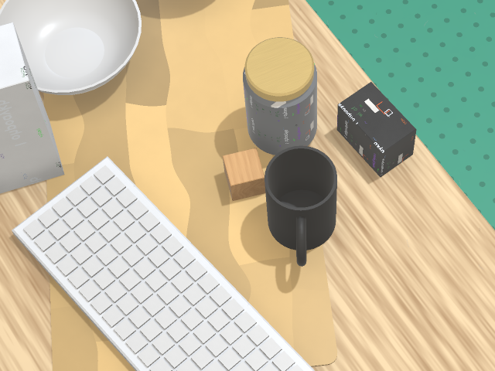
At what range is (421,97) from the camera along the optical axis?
2197 mm

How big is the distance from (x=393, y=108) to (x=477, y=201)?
0.790 meters

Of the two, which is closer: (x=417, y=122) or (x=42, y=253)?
(x=42, y=253)

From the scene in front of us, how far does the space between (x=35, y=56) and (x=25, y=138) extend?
7.13 inches

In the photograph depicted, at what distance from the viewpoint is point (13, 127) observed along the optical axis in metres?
1.287

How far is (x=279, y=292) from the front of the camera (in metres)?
1.323

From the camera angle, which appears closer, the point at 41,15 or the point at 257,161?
the point at 257,161

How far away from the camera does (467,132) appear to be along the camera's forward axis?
216.2cm

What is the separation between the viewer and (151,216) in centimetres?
135.1

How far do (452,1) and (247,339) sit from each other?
3.834 feet

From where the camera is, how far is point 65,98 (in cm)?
144.2

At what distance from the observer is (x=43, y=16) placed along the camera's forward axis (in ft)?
4.842

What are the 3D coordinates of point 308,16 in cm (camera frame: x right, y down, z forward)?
(7.1, -19.4, 147.9)

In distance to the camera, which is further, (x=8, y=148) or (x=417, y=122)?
(x=417, y=122)

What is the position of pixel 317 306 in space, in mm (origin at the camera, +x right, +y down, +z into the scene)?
(71, 124, 1314)

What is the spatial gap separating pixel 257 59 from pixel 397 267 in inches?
10.21

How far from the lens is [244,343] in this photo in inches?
50.46
